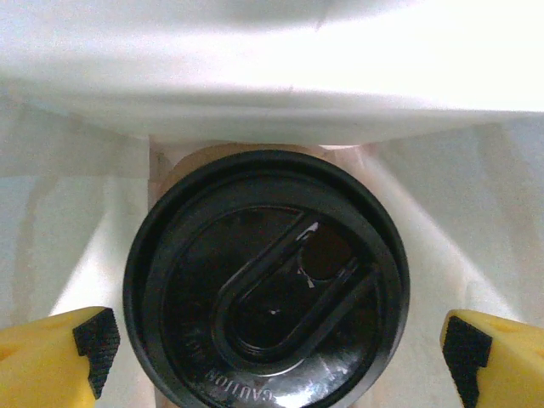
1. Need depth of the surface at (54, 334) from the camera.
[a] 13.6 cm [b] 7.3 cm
b
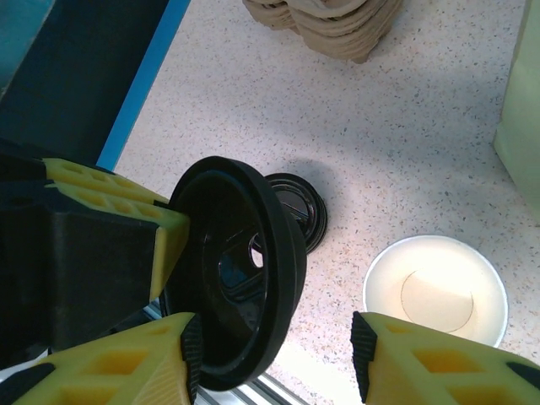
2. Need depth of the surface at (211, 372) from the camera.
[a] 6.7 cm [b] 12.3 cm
b
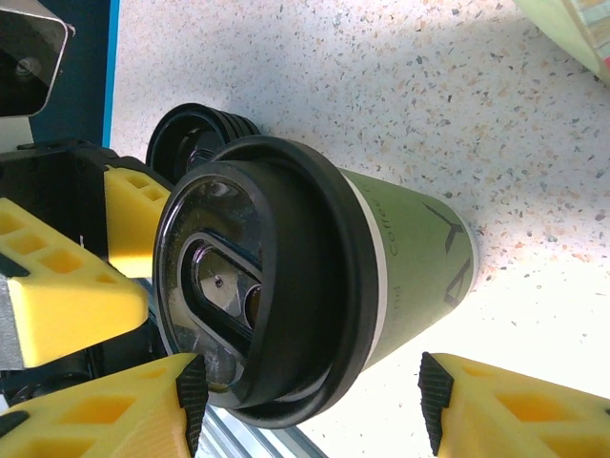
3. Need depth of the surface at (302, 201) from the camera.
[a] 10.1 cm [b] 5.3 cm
a
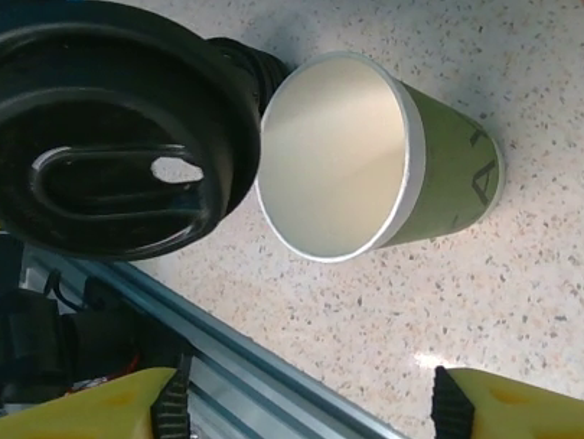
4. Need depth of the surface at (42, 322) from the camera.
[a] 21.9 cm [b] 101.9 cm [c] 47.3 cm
c
